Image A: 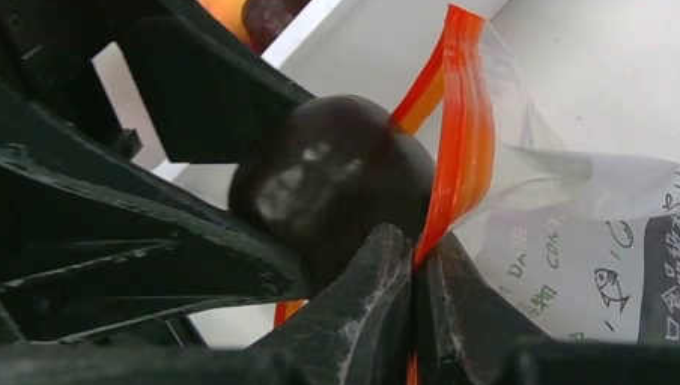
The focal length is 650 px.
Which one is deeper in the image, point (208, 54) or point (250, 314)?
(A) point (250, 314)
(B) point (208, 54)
(A) point (250, 314)
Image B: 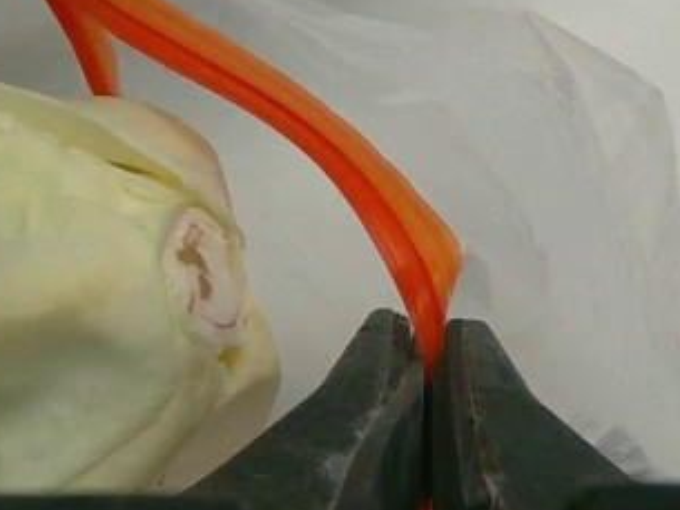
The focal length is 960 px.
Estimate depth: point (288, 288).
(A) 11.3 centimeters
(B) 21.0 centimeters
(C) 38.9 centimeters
(C) 38.9 centimeters
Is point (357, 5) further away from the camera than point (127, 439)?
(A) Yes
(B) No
(A) Yes
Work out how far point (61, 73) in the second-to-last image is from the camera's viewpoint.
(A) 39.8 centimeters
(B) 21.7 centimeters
(B) 21.7 centimeters
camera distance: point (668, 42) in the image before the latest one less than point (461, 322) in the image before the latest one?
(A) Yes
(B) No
(B) No
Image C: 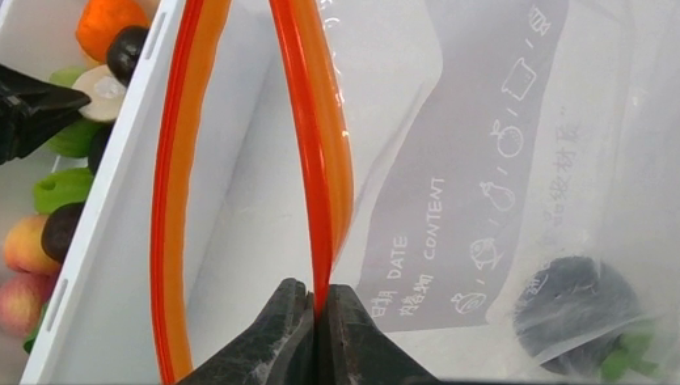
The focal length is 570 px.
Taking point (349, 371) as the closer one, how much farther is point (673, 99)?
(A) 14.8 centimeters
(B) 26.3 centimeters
(B) 26.3 centimeters
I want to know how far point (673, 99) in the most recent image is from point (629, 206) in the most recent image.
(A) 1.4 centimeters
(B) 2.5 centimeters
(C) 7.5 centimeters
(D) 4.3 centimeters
(C) 7.5 centimeters
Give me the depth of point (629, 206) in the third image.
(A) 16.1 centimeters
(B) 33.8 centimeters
(B) 33.8 centimeters
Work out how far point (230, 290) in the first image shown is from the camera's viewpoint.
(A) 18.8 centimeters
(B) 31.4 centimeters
(A) 18.8 centimeters
